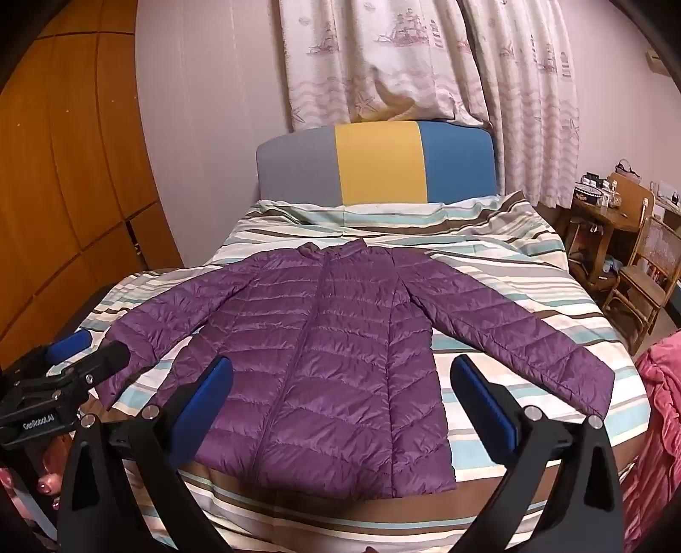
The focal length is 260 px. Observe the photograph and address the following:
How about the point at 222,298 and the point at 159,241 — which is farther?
the point at 159,241

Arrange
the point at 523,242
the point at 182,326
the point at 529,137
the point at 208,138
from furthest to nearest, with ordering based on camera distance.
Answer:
the point at 208,138 > the point at 529,137 > the point at 523,242 > the point at 182,326

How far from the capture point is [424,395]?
0.323 metres

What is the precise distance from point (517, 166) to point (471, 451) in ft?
4.381

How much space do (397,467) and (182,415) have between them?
0.835 feet

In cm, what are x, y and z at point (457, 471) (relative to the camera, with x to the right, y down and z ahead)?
(14.2, 22.7, 23.4)

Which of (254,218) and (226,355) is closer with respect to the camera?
(226,355)

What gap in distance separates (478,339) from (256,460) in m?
0.380

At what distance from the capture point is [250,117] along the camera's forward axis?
1.201 m

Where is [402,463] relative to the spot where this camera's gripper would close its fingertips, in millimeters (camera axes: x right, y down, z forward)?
(68, 162, 106)

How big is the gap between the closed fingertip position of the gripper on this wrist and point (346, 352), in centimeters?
28.0

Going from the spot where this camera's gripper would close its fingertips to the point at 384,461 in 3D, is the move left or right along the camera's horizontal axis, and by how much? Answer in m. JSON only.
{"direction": "right", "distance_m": 0.048}

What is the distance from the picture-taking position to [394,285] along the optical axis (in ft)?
1.736

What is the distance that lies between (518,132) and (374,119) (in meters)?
0.736

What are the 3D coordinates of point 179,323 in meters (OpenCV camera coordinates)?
(-0.351, 0.084, 0.491)

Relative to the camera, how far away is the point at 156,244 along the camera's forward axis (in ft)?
4.938

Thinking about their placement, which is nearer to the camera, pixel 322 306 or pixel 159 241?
pixel 322 306

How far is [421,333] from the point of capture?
0.423m

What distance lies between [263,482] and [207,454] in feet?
0.264

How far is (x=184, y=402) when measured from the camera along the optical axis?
0.075 m

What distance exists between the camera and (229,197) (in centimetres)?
149.8

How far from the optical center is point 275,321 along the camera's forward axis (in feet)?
1.551

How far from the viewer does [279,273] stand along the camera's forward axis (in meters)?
0.616

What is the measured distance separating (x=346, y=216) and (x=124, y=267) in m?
1.370

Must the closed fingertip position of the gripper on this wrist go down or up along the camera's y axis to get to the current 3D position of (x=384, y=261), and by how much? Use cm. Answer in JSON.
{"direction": "up", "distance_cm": 9.0}

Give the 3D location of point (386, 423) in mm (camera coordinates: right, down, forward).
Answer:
(57, 172, 290)

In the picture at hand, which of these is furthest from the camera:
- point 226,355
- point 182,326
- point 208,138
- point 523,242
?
point 208,138
